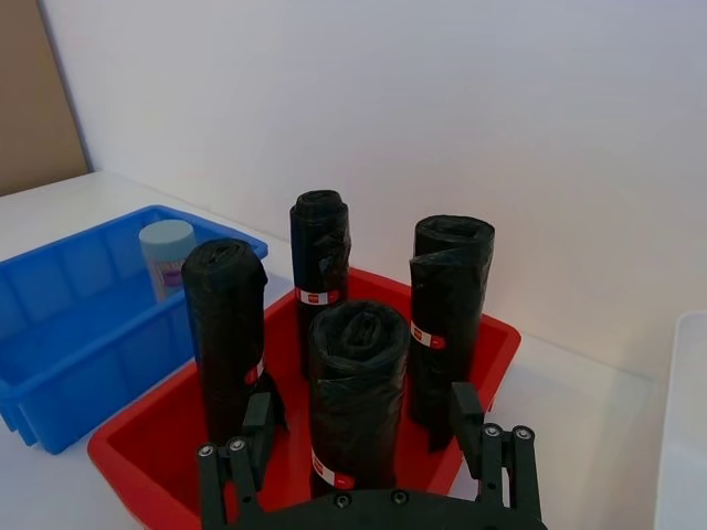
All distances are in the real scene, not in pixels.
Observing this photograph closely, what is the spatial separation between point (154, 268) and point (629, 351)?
1.444ft

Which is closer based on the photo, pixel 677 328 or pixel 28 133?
pixel 677 328

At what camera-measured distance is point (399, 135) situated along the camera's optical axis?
41.9cm

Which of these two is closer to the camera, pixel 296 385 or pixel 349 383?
pixel 349 383

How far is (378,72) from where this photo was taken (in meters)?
0.405

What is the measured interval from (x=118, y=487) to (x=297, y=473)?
120mm

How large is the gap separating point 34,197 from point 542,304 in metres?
0.737

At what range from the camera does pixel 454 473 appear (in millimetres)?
229

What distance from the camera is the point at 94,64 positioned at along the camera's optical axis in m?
0.650

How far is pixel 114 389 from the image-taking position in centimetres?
32.6

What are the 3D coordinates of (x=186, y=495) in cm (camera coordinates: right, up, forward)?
(-10.8, -15.0, 28.1)

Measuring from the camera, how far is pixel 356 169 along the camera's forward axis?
46.4 cm

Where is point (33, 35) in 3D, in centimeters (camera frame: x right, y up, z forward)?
(-48.3, 34.9, 65.6)

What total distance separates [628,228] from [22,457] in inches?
18.86

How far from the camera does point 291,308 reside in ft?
1.155

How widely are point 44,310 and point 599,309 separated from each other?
515 millimetres

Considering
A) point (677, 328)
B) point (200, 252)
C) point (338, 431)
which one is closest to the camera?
point (338, 431)

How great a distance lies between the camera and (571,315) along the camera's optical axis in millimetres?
400

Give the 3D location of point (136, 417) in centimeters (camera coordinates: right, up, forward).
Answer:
(-12.5, -8.8, 25.0)

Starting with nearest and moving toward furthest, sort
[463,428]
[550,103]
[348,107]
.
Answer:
[463,428] → [550,103] → [348,107]

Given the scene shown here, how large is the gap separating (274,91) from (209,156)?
0.162 meters

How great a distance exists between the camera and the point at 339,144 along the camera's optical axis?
0.463m

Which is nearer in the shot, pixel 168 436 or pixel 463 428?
pixel 463 428
